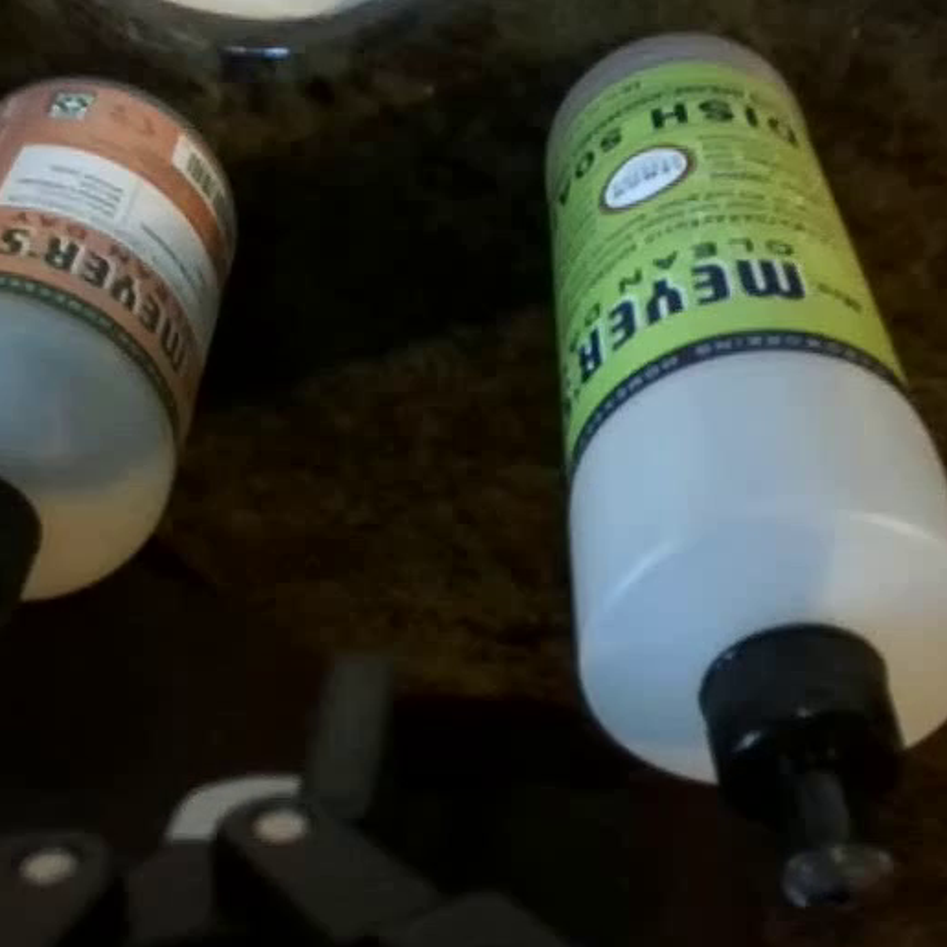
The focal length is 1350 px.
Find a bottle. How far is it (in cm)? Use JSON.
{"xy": [784, 589], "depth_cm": 19.2}
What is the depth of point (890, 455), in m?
0.20
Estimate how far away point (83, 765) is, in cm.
30.0
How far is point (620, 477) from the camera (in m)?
0.21
